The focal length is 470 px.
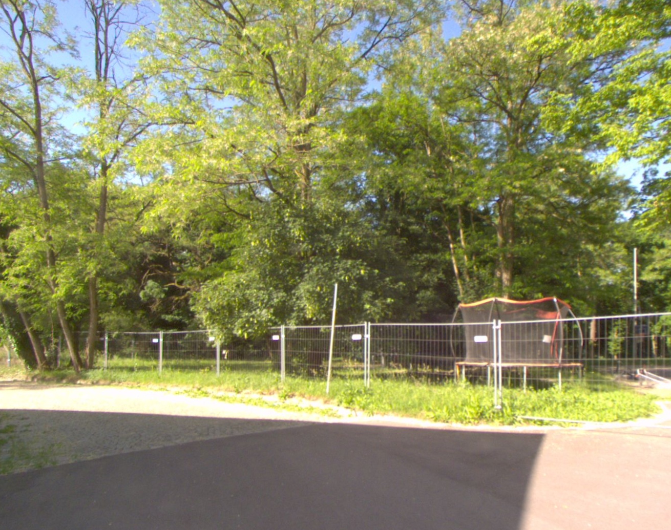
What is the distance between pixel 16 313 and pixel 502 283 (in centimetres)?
2311

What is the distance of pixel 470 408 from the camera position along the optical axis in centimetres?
872

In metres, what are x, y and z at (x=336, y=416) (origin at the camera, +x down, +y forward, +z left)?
(3.46, 10.30, -0.06)

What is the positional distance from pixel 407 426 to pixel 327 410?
2.63m

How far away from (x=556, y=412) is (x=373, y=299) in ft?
19.7

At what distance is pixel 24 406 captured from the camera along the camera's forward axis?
12720 millimetres

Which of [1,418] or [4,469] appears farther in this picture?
[1,418]

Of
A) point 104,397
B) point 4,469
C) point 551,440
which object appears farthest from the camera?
point 104,397

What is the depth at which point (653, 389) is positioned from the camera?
55.0ft

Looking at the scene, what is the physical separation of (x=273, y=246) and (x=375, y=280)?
3.42 metres

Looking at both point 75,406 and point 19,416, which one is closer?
point 19,416

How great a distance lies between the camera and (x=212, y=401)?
13281mm

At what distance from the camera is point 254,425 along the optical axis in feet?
30.0

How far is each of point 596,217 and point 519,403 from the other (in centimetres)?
1837

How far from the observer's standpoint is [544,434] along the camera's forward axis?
779 centimetres

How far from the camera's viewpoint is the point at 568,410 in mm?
9232

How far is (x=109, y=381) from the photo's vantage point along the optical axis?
61.1ft

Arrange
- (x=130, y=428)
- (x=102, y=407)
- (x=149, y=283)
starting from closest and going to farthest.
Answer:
(x=130, y=428) → (x=102, y=407) → (x=149, y=283)

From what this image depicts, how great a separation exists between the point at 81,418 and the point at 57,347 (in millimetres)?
15002

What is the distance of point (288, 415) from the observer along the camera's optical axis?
10448mm

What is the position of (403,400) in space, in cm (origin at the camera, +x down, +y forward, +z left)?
(296, 977, -152)

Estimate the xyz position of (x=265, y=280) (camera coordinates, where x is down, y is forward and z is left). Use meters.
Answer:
(0.59, 15.52, 2.20)

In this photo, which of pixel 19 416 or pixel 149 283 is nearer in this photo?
pixel 19 416
